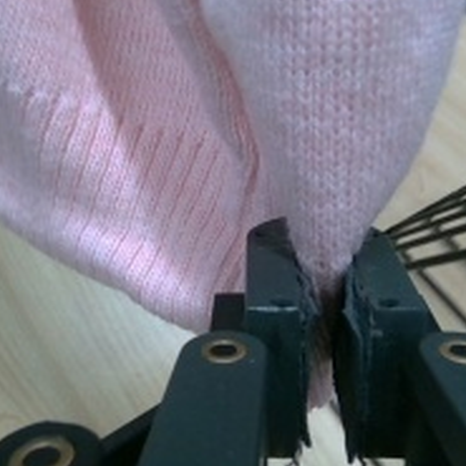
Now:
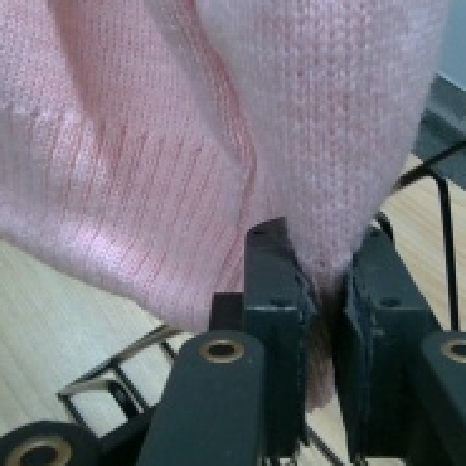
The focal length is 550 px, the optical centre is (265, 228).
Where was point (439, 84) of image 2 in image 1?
out of view
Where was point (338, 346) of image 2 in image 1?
on the gripper
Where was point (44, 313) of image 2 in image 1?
hidden
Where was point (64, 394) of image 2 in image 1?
hidden
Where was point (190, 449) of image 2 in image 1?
on the gripper
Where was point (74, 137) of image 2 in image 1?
moved
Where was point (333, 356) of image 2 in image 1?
on the gripper
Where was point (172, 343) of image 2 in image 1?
hidden
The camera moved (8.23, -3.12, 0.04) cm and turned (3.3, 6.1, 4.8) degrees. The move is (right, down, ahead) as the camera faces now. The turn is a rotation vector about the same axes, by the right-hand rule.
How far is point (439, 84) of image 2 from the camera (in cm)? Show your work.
In image 1: out of view, so can't triangulate
Depth ≈ 147.6 cm
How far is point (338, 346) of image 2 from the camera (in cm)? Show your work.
In image 1: it moves with the camera, so can't triangulate
Depth ≈ 9.1 cm
